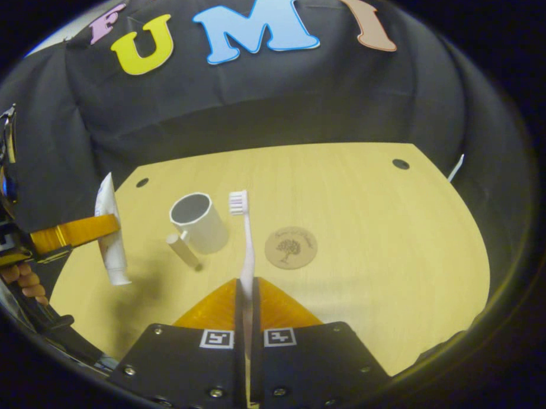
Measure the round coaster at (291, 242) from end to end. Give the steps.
True size ~ 8.9 cm
Edges: (265, 248), (317, 248)
Apparent size = 317 - 265 = 52 px
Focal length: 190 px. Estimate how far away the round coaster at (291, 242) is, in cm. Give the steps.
Distance from the camera = focal length * true size / apparent size = 190 * 8.9 / 52 = 32.5 cm
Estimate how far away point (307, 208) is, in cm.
38.3
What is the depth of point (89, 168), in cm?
76.3
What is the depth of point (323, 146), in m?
0.587
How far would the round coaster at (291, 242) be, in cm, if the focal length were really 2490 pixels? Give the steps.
Distance from the camera = focal length * true size / apparent size = 2490 * 8.9 / 52 = 426.2 cm
